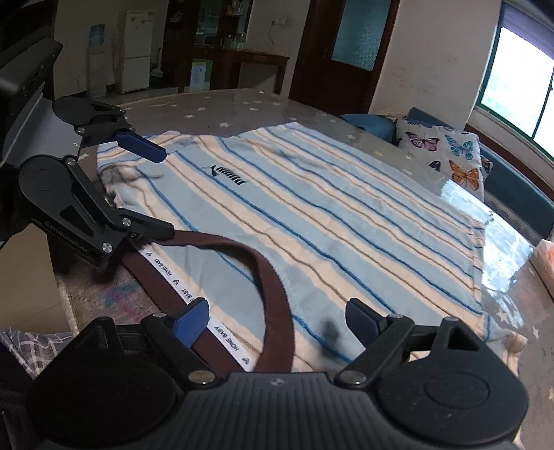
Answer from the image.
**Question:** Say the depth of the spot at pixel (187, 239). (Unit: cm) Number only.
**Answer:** 20.2

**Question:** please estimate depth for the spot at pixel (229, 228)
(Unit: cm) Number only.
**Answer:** 22.7

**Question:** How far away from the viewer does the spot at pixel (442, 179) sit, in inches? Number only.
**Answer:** 19.6

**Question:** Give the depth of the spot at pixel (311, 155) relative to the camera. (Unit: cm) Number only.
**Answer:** 39.6

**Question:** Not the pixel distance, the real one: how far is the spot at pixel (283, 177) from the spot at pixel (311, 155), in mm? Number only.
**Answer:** 105

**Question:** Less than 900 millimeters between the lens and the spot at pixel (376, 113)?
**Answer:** nope

